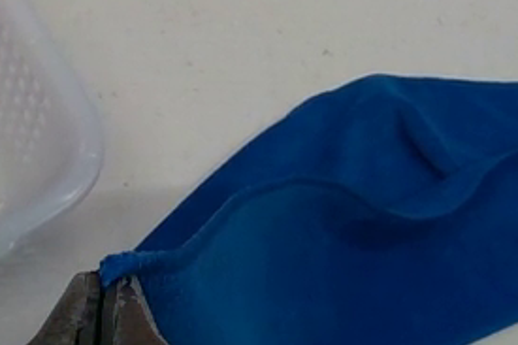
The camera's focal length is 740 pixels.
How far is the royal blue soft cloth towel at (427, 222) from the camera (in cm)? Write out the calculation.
True size ≈ 16.5 cm
Edge pixels: (363, 79), (478, 335)
Size in pixels = sqrt((478 - 363)^2 + (335 - 79)^2) = 281 px
Distance = focal length * true size / size in pixels = 740 * 16.5 / 281 = 43.5 cm
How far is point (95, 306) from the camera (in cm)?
12.3
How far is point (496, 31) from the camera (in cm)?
49.2
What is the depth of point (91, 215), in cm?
41.8
